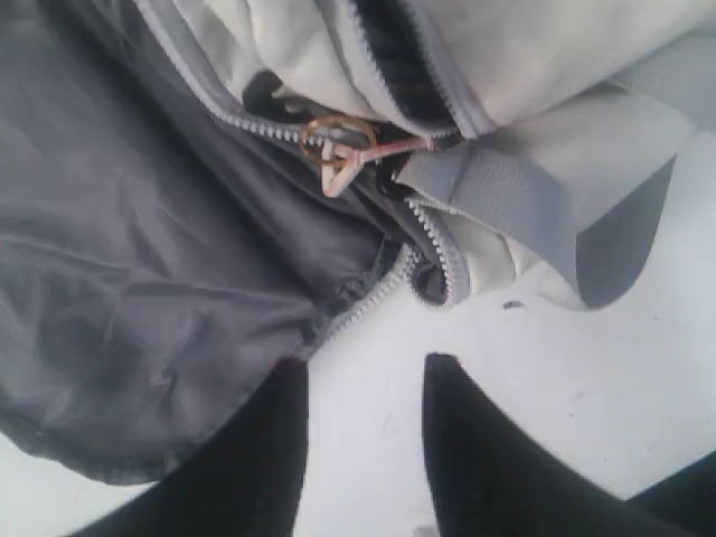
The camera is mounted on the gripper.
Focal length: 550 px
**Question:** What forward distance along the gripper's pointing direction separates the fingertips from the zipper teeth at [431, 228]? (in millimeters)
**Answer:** 91

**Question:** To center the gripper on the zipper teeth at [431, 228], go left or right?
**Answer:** right

